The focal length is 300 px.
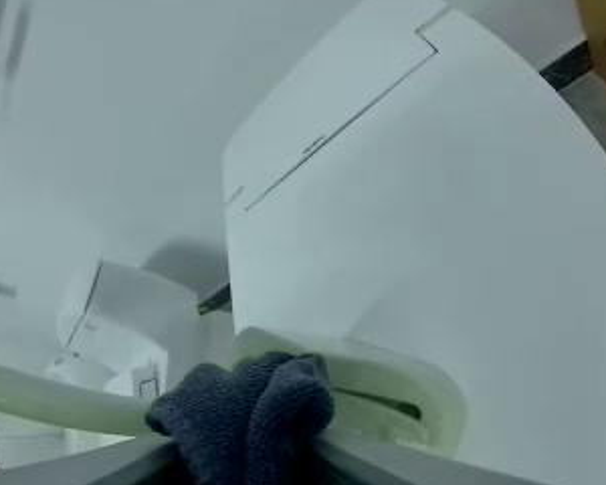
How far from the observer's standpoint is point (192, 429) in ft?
0.24

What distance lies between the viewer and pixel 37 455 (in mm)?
1270

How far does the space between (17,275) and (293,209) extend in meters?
1.33

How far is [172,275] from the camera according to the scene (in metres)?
1.11

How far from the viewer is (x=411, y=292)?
232 millimetres

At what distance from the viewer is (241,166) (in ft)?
1.59

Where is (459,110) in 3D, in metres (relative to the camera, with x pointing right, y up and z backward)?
(0.136, 0.114, -0.247)

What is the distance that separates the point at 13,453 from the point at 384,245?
2.56 m

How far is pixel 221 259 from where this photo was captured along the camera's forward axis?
1.07 m

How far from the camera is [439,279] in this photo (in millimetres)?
220

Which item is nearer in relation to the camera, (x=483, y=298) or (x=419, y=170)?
(x=483, y=298)

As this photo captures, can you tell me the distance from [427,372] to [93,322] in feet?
2.53

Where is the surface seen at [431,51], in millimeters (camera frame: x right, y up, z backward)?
(134, 193, -284)

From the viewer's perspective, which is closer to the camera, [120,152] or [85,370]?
[120,152]

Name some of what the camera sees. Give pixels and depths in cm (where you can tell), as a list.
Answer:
- brush (380, 386)
- white toilet (453, 215): 22.7 cm
- dark blue cloth (243, 457): 7.5 cm

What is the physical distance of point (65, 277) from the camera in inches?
39.85

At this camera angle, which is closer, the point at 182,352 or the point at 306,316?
the point at 306,316

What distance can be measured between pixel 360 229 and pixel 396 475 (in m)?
0.23
